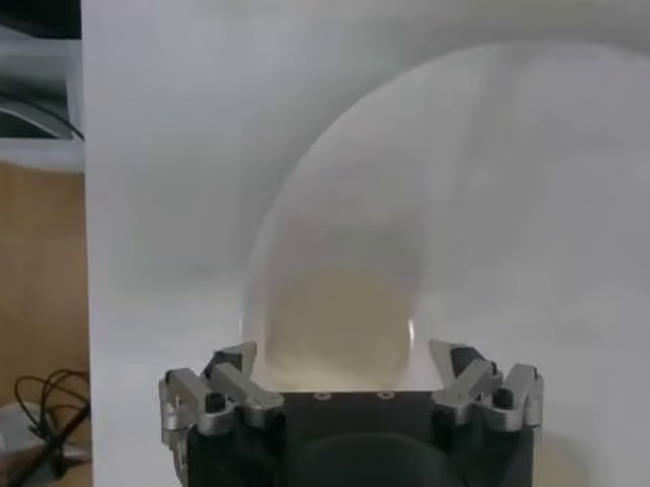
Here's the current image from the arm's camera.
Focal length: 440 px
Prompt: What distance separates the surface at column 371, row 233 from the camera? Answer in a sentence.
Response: The surface at column 371, row 233 lies at roughly 24.3 cm from the camera.

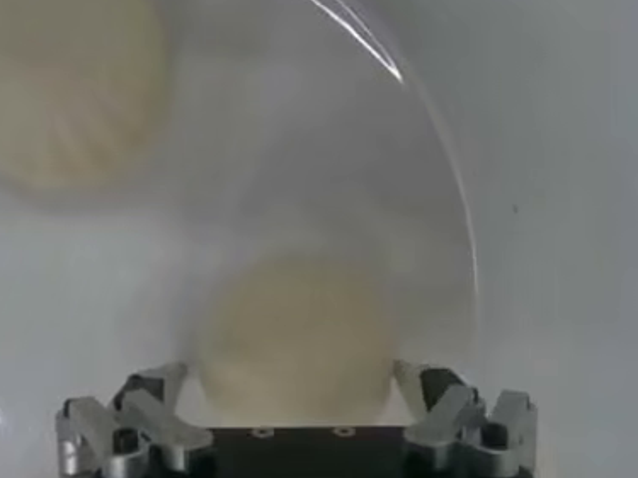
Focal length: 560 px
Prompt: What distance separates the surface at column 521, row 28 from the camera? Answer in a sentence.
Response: The surface at column 521, row 28 lies at roughly 25.9 cm from the camera.

